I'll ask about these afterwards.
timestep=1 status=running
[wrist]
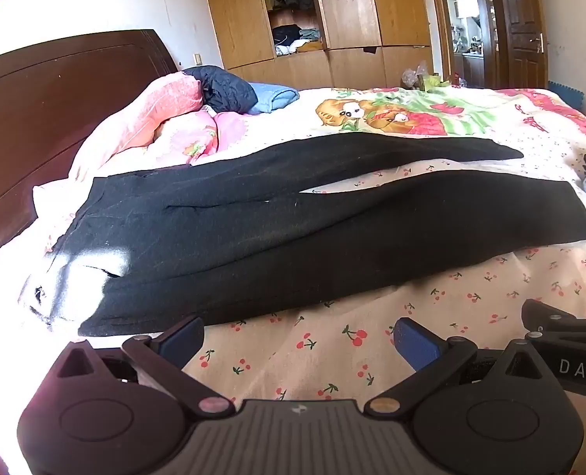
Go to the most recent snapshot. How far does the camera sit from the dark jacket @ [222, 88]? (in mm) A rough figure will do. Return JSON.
{"estimate_mm": 832}

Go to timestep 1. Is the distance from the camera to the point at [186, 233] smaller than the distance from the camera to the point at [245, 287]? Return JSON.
{"estimate": false}

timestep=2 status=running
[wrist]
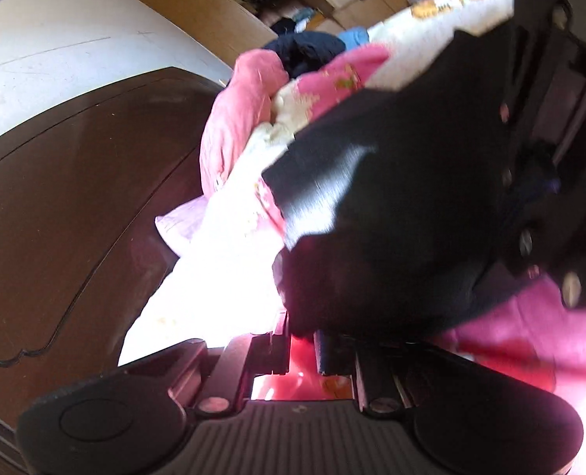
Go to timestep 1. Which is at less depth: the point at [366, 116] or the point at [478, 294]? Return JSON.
{"estimate": "point at [478, 294]"}

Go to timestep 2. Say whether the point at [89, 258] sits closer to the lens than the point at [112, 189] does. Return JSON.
{"estimate": true}

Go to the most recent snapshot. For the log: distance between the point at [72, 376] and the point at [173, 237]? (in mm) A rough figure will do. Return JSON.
{"estimate_mm": 311}

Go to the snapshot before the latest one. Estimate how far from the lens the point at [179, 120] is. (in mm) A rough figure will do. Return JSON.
{"estimate_mm": 813}

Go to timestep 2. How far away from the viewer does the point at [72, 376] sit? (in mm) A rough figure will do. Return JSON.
{"estimate_mm": 261}

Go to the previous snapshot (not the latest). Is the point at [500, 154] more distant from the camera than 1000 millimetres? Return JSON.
{"estimate": false}

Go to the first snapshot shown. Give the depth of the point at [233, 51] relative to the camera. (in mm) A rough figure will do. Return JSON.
{"estimate_mm": 2002}

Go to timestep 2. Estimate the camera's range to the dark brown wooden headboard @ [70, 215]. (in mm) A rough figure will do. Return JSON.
{"estimate_mm": 389}

